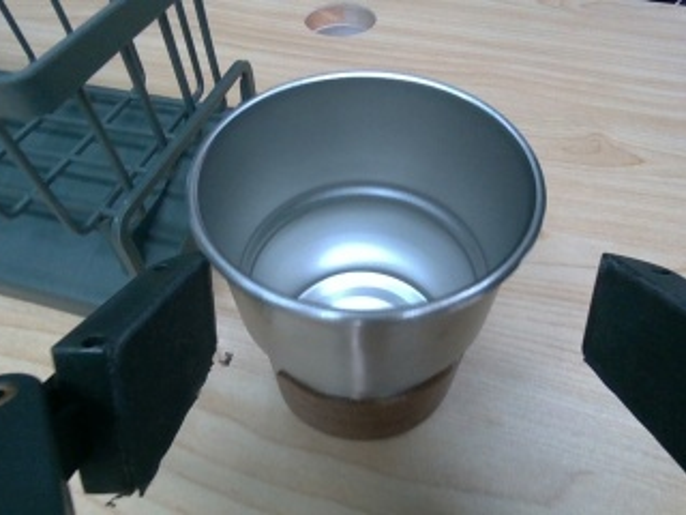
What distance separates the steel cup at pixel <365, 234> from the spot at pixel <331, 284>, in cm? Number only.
1.9
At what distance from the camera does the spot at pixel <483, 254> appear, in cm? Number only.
12.6
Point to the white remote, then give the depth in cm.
No white remote in this image.
